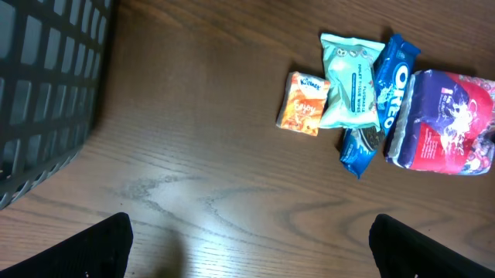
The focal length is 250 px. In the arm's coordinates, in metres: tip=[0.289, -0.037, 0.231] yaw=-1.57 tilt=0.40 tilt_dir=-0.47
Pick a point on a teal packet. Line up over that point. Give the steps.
Teal packet: pixel (351, 53)
Where the gripper would land: (214, 146)
Error right in the image ≈ 0.167 m
Error up in the image ≈ 0.119 m
Image right, in the arm's axes = (cos(yaw), sin(yaw)) = (cos(-1.57), sin(-1.57)) = (0.001, -1.000)
Image up, in the arm's axes = (-sin(yaw), cos(yaw)) = (1.000, 0.001)
Move = error right · image right + error up · image up = 0.167 · (0.001, -1.000) + 0.119 · (1.000, 0.001) = (0.119, -0.167) m
Target = tip + move = (0.289, -0.037) + (0.119, -0.167) = (0.408, -0.204) m
Distance to move = √(0.119² + (-0.167)²) = 0.205 m
Already lined up (within 0.02 m)? 0.205 ≥ 0.02, so no
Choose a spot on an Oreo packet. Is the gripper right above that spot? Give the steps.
Oreo packet: pixel (394, 65)
Where the gripper would land: (214, 146)
Error right in the image ≈ 0.232 m
Error up in the image ≈ 0.108 m
Image right, in the arm's axes = (cos(yaw), sin(yaw)) = (cos(-1.57), sin(-1.57)) = (0.001, -1.000)
Image up, in the arm's axes = (-sin(yaw), cos(yaw)) = (1.000, 0.001)
Move = error right · image right + error up · image up = 0.232 · (0.001, -1.000) + 0.108 · (1.000, 0.001) = (0.108, -0.232) m
Target = tip + move = (0.289, -0.037) + (0.108, -0.232) = (0.397, -0.269) m
Distance to move = √(0.108² + (-0.232)²) = 0.256 m
Lined up (within 0.02 m)? 0.256 ≥ 0.02, so no
